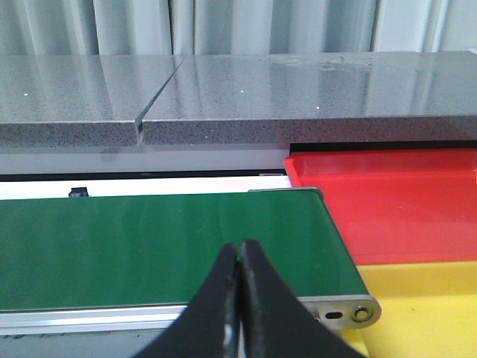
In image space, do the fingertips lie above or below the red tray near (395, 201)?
Below.
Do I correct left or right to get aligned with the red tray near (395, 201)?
Right.
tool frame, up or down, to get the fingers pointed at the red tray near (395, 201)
Down.
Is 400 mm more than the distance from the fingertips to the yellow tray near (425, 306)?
Yes.
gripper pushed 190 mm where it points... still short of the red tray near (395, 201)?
Yes.
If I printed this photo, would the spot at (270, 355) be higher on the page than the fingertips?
No.
